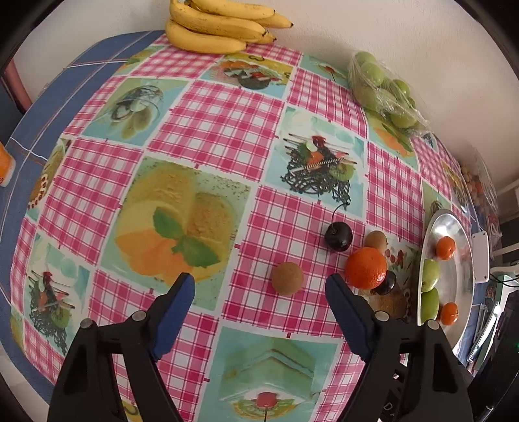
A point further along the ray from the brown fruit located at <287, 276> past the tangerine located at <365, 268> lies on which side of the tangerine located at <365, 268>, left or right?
Right.
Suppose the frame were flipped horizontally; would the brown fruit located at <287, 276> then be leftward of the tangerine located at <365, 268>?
No.
